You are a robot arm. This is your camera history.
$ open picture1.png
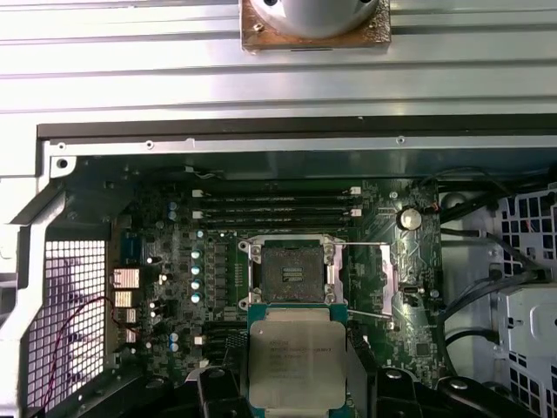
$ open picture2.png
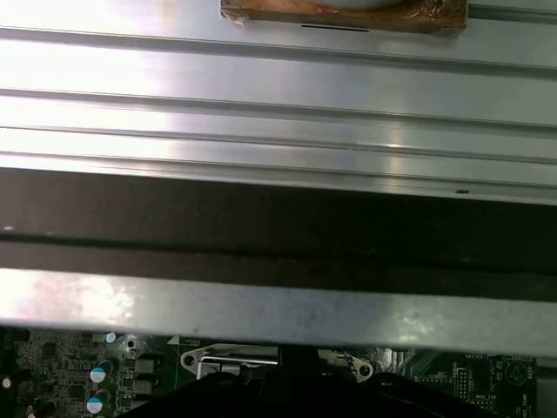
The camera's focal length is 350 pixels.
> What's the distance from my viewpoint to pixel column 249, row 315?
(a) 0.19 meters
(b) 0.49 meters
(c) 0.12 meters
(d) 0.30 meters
c
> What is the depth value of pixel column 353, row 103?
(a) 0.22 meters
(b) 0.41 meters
a
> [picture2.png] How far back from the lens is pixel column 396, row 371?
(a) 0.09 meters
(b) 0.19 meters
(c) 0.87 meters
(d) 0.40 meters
b
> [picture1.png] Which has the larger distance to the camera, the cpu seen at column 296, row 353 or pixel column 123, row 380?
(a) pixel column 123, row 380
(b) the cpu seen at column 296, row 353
a
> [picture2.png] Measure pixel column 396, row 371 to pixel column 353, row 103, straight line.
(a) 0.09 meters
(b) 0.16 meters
b
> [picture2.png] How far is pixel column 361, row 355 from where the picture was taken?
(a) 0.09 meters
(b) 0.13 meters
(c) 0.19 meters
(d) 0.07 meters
c
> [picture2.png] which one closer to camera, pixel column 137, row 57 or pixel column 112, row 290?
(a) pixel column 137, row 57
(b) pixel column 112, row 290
b
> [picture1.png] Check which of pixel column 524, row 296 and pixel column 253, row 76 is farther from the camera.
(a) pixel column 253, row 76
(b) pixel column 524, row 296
a
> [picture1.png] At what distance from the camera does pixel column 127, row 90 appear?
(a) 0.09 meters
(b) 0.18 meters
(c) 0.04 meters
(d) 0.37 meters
d
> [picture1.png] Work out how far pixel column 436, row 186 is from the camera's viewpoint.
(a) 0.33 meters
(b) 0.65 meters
a
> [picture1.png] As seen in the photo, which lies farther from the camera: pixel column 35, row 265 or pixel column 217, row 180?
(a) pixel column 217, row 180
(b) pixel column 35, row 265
a
